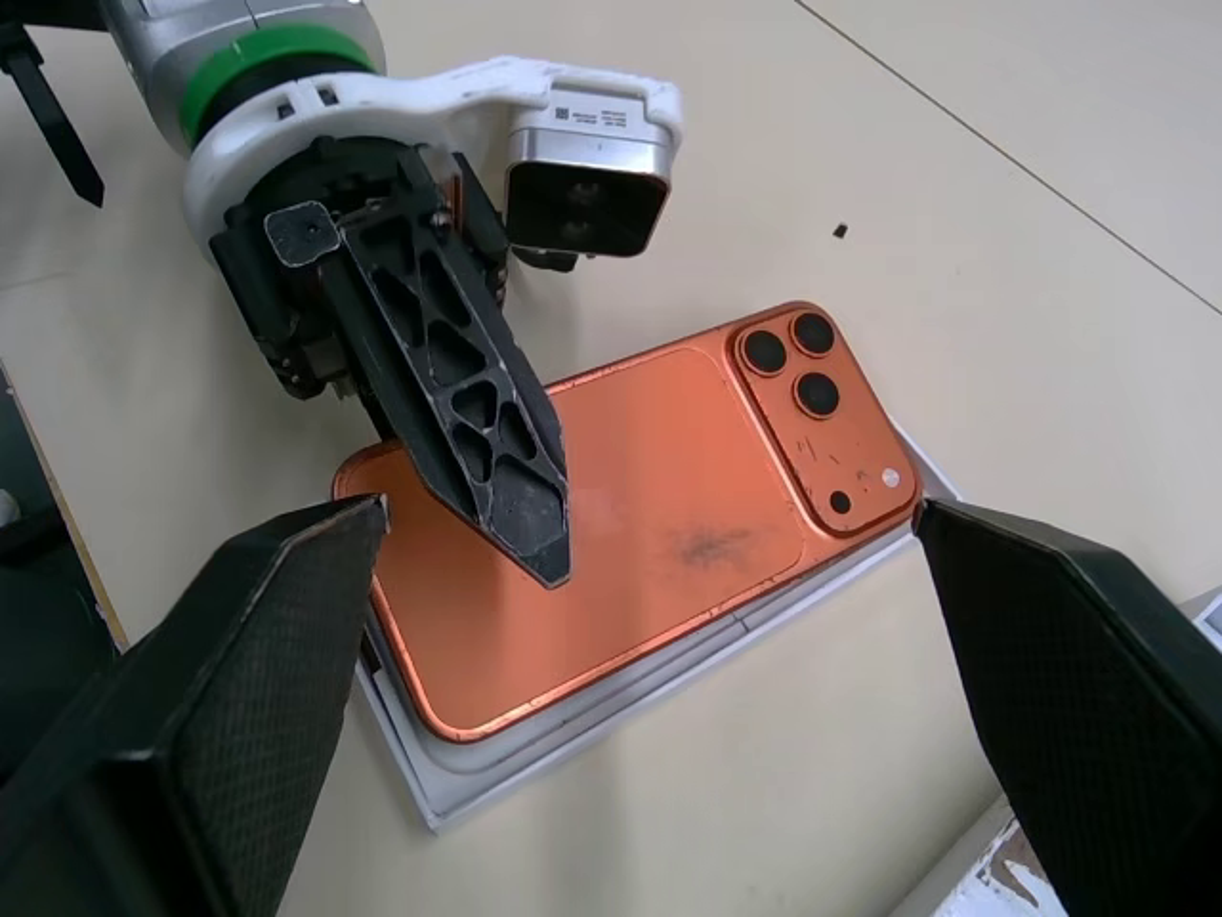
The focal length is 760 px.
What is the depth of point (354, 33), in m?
0.174
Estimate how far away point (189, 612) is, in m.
0.064
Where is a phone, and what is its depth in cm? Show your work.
Pixel: (739, 457)
Edges: (563, 382), (687, 630)
Size in the image = √((687 - 563)² + (630 - 382)²) = 277 px
Actual size ≈ 7.2 cm
Depth = focal length · actual size / size in the image = 760 · 7.2 / 277 = 19.8 cm
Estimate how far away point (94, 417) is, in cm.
21.9
